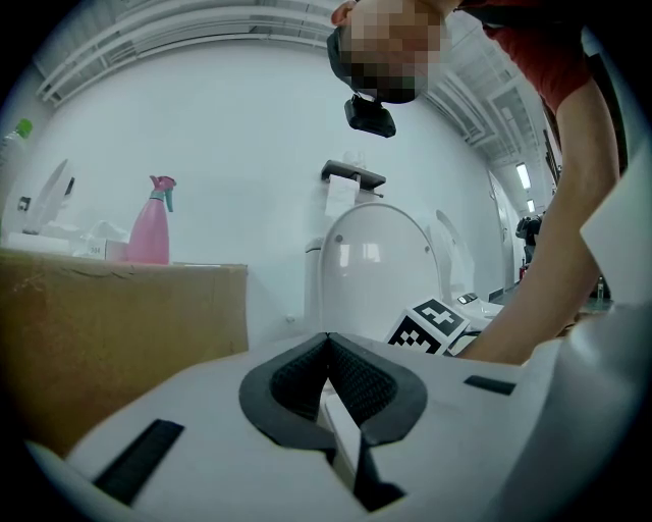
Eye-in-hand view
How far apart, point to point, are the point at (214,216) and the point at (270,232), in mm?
232 mm
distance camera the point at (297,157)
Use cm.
63.9 cm
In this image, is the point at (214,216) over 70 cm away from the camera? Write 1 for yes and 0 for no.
0
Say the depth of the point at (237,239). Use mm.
534 mm
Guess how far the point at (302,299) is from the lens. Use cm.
59.6 cm
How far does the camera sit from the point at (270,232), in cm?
57.7 cm
